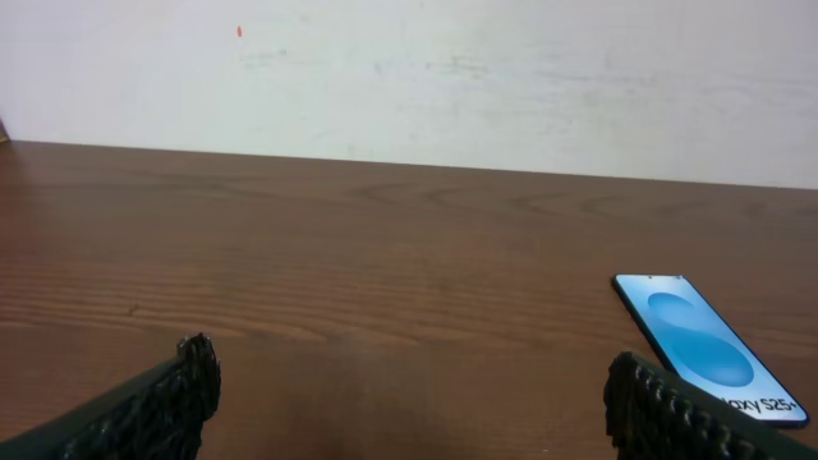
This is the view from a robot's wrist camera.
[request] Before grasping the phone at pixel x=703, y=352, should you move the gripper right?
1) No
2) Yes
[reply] 2) Yes
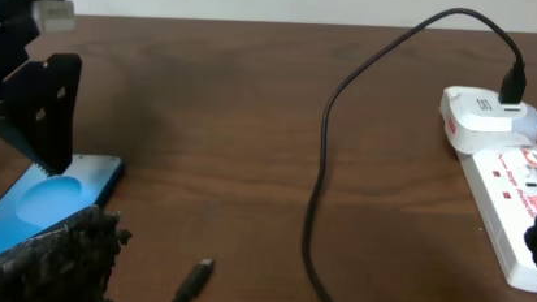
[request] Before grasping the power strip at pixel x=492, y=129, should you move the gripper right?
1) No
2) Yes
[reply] 2) Yes
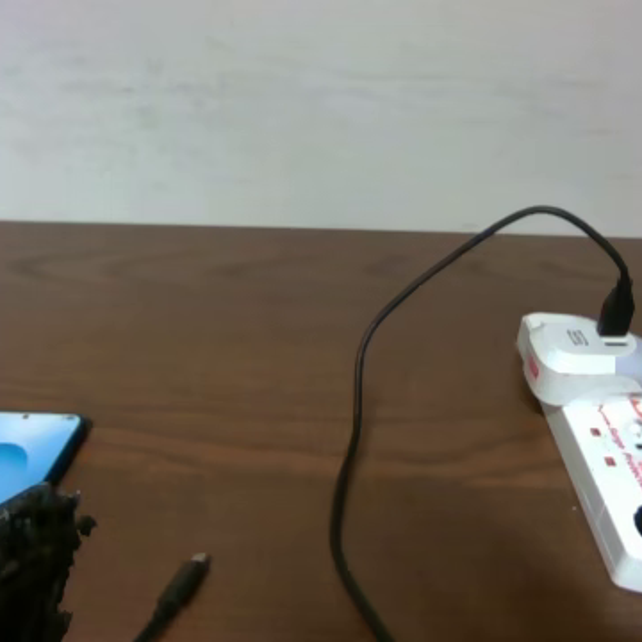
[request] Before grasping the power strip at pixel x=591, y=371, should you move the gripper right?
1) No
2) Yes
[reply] 2) Yes
